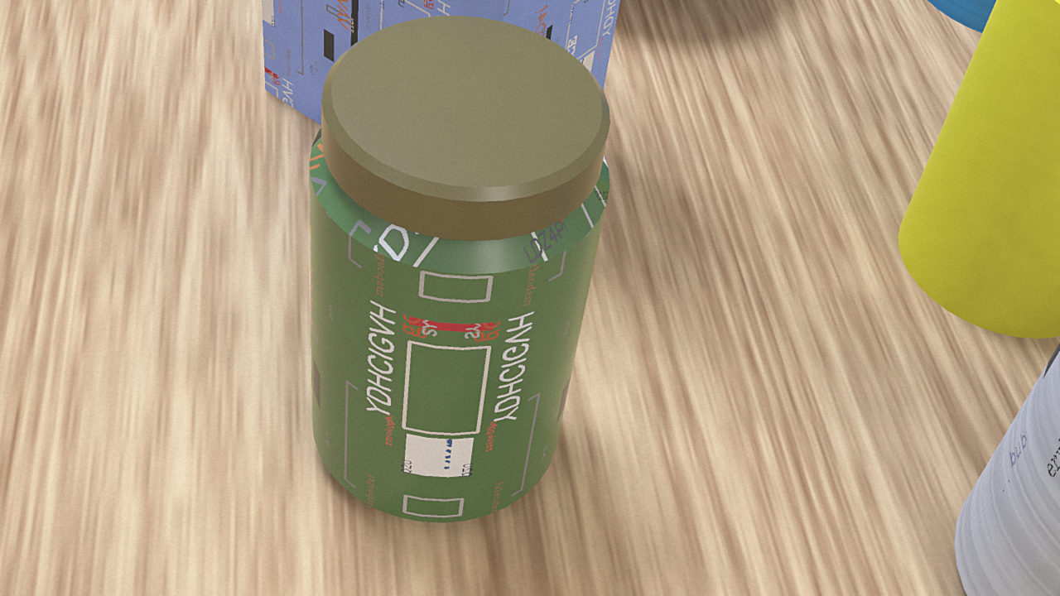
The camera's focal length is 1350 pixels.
From where the picture was taken, the jar @ (450, 261) is about 280 millimetres away.
From where the picture was taken, the spot at (532, 199) is about 273 millimetres away.
From where the picture was taken, the spot at (641, 101) is about 485 millimetres away.
From where the picture was taken, the spot at (395, 223) is about 277 millimetres away.
